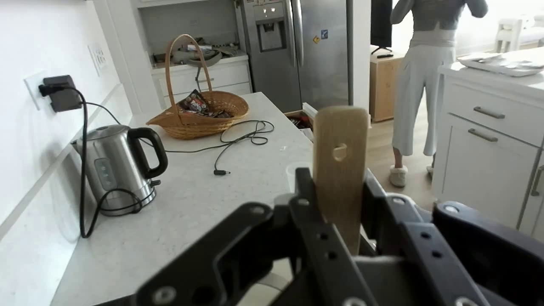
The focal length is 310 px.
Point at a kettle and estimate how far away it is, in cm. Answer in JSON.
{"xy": [117, 169], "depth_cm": 69.9}
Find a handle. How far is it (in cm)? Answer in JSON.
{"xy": [138, 133], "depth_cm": 72.3}
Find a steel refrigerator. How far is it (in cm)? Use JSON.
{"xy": [295, 29], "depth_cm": 258.1}
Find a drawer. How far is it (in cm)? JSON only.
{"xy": [514, 118], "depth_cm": 134.8}
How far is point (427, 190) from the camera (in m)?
2.198
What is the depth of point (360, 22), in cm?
273.4
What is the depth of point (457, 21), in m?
1.815
